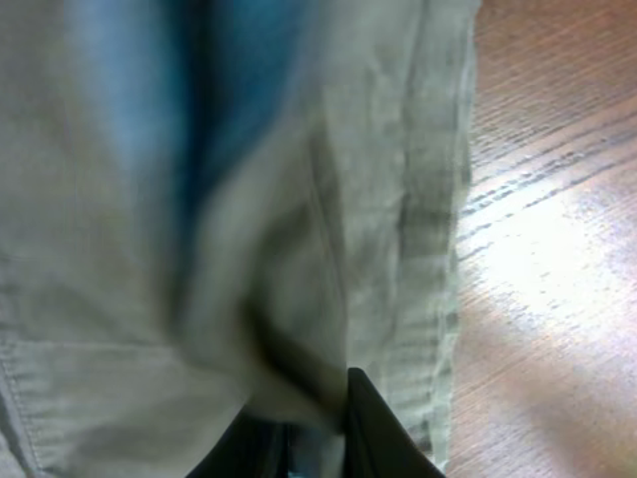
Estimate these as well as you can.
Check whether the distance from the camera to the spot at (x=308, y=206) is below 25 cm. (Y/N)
Y

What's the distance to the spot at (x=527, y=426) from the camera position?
22.7 cm

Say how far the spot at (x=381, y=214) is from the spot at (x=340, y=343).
5.8 cm

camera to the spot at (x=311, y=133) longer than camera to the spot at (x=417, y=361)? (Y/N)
N

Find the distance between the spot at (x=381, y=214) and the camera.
17.5 cm

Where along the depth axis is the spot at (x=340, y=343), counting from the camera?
18.6 cm

